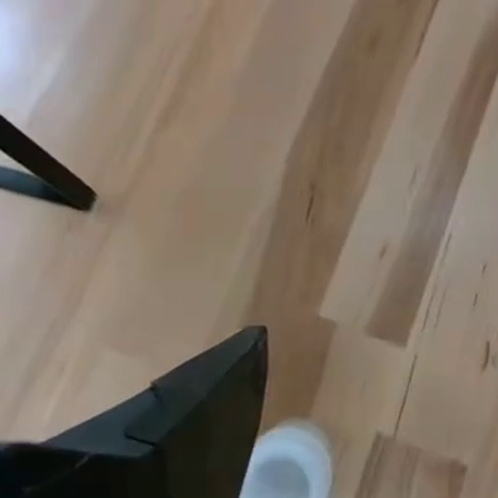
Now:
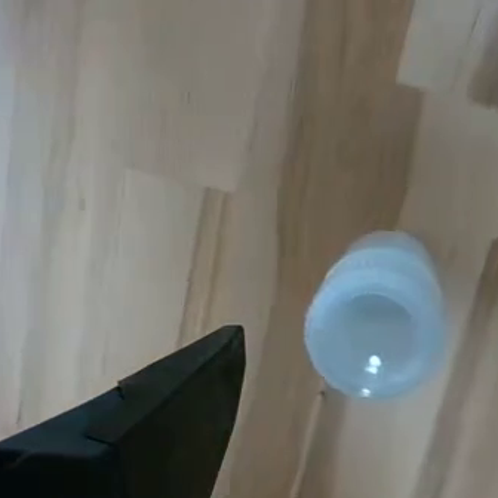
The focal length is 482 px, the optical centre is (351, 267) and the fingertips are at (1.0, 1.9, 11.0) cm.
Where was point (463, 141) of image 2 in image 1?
[360, 361]
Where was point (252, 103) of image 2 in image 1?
[214, 314]
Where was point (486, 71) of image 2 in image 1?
[378, 316]
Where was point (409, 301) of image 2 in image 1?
[312, 472]
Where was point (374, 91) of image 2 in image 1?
[302, 320]
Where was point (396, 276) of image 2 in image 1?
[305, 451]
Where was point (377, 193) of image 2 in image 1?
[296, 391]
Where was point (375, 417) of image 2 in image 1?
out of view
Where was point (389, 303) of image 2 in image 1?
[298, 471]
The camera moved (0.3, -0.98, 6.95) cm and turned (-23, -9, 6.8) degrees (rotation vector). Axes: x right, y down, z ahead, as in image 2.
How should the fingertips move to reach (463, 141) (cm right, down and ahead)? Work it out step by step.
Same point in image 1: (360, 361)
Lens distortion: small
Corrected for the turn = (360, 361) rotated by (23, 9, -6.8) degrees = (437, 158)
Disparity in x = 437 - 463 = -26 px
Pixels from centre = 437 - 351 = 86 px
Depth = (focal length · move right - pixels from centre · move ahead) / disparity = (482 · 0.3 - 86 · 6.95) / (-26) = (144.6 - 597.7) / (-26) = -453.1 / (-26) = 17.4 cm
Right of the camera = (x - centre x) · depth / focal length = (463 - 351) · 17.4 / 482 = 4.0 cm
Down from the camera = (y - centre y) · depth / focal length = (141 - 267) · 17.4 / 482 = -4.5 cm
Offset = (right, down, depth) - fingertips = (4.0, -4.5, 17.4) - (1.0, 1.9, 11.0) = (3.0, -6.4, 6.4) cm
Between the fingers? no
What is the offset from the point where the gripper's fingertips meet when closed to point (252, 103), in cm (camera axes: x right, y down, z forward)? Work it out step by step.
Same point in image 1: (214, 314)
Lens distortion: small
Corrected for the turn = (214, 314) rotated by (23, 9, -6.8) degrees = (285, 129)
Disparity in x = 285 - 252 = 33 px
Pixels from centre = 285 - 351 = -66 px
Depth = (focal length · move right - pixels from centre · move ahead) / disparity = (482 · 0.3 - (-66) · 6.95) / 33 = (144.6 - (-458.7)) / 33 = 603.3 / 33 = 18.3 cm
Right of the camera = (x - centre x) · depth / focal length = (252 - 351) · 18.3 / 482 = -3.8 cm
Down from the camera = (y - centre y) · depth / focal length = (103 - 267) · 18.3 / 482 = -6.2 cm
Offset = (right, down, depth) - fingertips = (-3.8, -6.2, 18.3) - (1.0, 1.9, 11.0) = (-4.8, -8.1, 7.3) cm
Between the fingers? no
